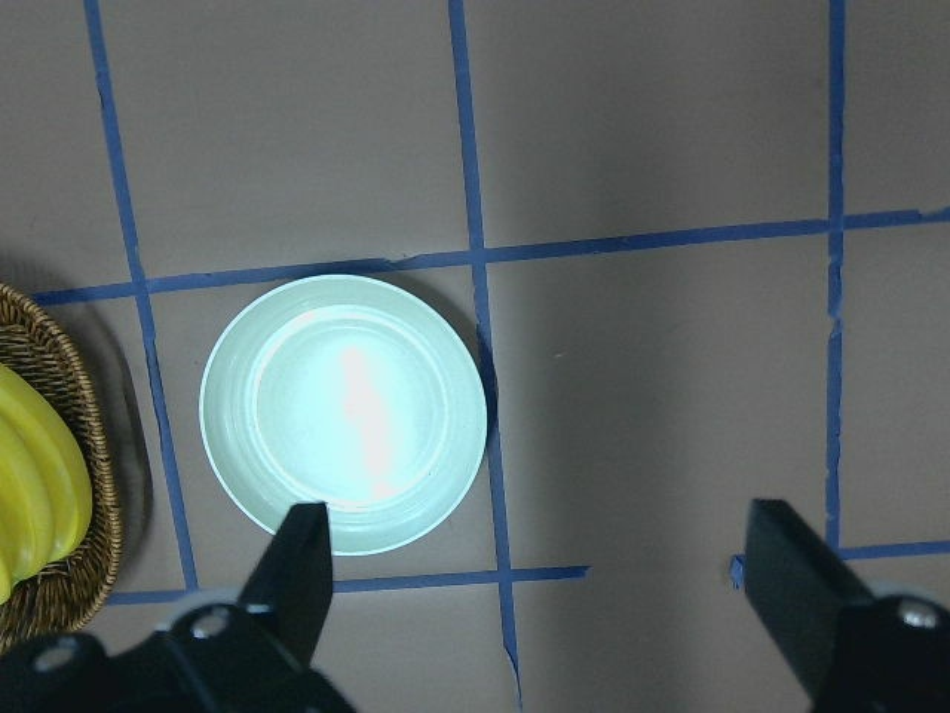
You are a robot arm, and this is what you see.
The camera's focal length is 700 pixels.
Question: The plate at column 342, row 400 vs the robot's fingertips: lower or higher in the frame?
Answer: Higher.

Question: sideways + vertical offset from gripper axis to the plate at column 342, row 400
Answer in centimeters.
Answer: Left 11.9 cm, then down 6.1 cm.

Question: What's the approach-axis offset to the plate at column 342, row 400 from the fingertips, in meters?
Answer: Roughly 0.317 m.

